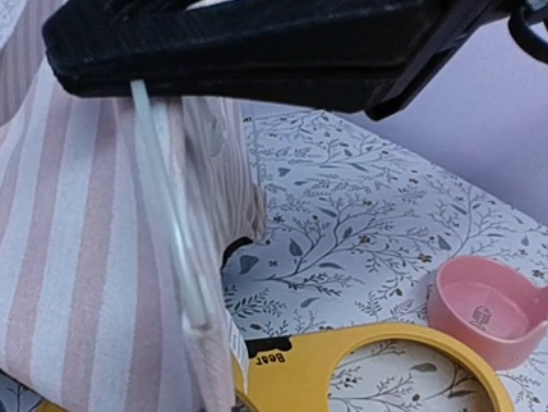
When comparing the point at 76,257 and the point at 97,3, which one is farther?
the point at 76,257

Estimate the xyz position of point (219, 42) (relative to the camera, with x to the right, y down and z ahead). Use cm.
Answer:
(-0.8, -2.6, 6.6)

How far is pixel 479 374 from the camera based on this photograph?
292 mm

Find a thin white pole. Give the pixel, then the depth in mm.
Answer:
[170, 214], 80 mm

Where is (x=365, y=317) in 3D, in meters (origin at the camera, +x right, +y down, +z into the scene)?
(0.087, 0.104, 0.395)

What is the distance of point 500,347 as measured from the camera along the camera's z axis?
0.328m

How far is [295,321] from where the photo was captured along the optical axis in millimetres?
380

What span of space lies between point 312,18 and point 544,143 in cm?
69.7

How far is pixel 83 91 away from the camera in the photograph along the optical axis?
0.242ft

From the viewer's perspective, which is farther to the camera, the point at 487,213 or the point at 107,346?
the point at 487,213

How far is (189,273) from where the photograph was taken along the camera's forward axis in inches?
3.20

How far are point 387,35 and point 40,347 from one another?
0.104 meters

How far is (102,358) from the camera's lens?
9.5 centimetres

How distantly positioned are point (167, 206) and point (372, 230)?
0.466 meters

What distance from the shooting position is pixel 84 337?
95 millimetres

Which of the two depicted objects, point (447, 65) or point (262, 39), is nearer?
point (262, 39)

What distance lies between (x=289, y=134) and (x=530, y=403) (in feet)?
1.891

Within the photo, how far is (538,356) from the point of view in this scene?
362 mm
